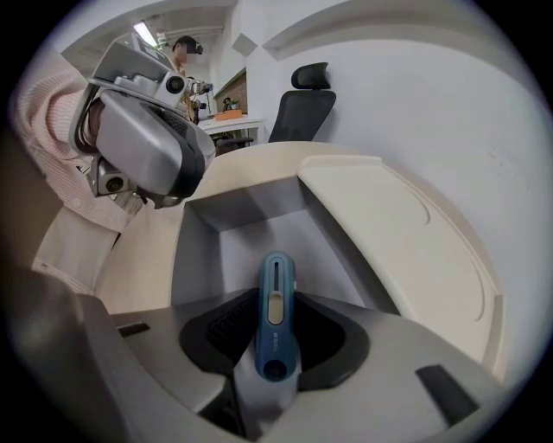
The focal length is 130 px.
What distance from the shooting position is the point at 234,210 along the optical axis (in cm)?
13.9

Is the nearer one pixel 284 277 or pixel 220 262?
pixel 284 277

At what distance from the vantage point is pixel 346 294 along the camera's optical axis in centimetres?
10.4

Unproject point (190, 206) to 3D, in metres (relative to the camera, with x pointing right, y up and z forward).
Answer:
(-0.086, 0.016, 0.114)

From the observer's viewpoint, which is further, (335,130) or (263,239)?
(335,130)

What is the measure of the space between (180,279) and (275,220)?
4.62 inches

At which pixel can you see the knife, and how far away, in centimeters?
(276, 319), 9.2 centimeters

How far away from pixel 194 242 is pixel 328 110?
2.653 ft

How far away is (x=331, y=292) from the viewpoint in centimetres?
10.7

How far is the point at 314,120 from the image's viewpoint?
0.61 metres

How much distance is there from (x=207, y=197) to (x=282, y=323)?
0.13 m

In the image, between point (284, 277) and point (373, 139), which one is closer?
point (284, 277)

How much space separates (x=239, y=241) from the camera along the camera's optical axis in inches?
5.65

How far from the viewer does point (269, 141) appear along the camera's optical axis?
958 mm

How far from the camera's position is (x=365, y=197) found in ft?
0.35

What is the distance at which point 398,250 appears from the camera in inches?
2.76

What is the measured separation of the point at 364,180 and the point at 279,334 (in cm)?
17.0

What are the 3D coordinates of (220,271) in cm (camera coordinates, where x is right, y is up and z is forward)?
(-5.8, -4.9, 12.2)
